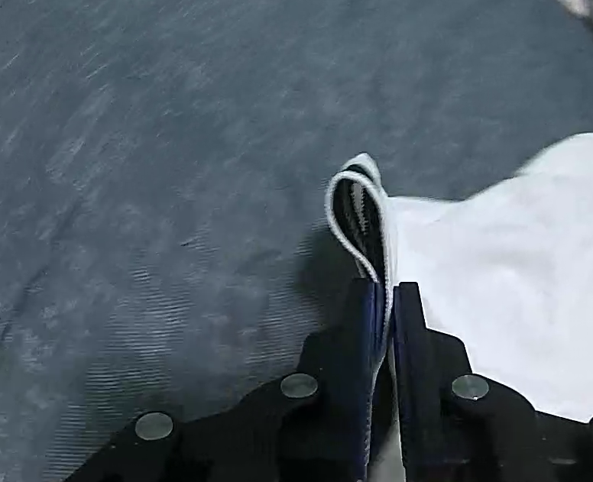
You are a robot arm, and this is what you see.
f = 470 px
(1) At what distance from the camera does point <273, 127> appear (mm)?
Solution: 226
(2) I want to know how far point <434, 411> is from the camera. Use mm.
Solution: 77
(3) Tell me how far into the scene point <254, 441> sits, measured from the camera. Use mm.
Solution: 71
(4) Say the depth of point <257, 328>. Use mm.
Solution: 177
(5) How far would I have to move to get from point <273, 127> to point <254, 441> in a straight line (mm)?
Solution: 178
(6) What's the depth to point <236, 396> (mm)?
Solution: 163
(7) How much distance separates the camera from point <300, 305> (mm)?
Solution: 187
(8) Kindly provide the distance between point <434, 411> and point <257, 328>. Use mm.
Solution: 108
